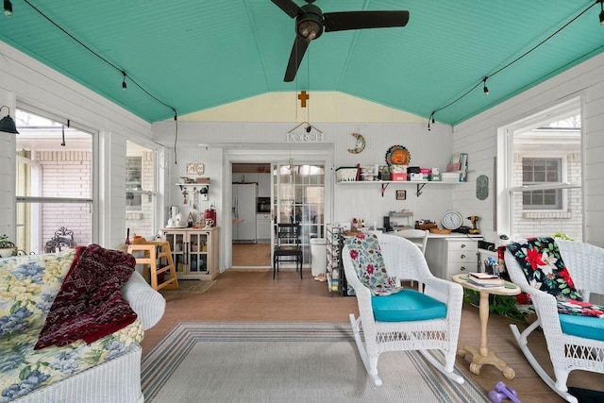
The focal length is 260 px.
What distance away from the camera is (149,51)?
2609 millimetres

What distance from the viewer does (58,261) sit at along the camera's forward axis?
187 centimetres

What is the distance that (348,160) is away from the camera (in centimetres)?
437

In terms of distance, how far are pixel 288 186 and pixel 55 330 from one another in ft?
11.9

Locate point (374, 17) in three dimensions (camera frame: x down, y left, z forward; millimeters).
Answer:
(-1223, -480, 1759)

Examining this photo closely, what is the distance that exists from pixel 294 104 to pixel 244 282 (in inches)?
116

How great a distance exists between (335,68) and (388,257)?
2560 mm

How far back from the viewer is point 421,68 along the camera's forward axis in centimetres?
307

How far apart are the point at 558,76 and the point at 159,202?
17.6 ft

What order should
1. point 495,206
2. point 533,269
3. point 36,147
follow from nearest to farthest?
point 533,269 < point 36,147 < point 495,206

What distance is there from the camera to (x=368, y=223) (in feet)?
14.4

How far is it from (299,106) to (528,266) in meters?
3.54

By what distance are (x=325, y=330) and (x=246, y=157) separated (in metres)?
3.29

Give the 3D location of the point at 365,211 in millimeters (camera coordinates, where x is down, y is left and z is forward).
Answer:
(172, -1052, 4371)

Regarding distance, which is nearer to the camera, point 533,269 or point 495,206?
point 533,269

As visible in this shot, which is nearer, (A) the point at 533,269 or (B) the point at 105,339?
(B) the point at 105,339

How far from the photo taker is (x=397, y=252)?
8.13ft

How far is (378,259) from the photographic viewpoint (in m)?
2.45

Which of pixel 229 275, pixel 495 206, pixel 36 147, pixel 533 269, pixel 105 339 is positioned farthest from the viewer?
pixel 229 275

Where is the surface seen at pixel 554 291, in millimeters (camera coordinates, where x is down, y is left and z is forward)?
(715, -2014, 2111)

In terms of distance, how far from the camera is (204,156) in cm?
461

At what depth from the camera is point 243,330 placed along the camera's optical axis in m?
2.54

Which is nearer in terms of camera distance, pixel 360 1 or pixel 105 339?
pixel 105 339
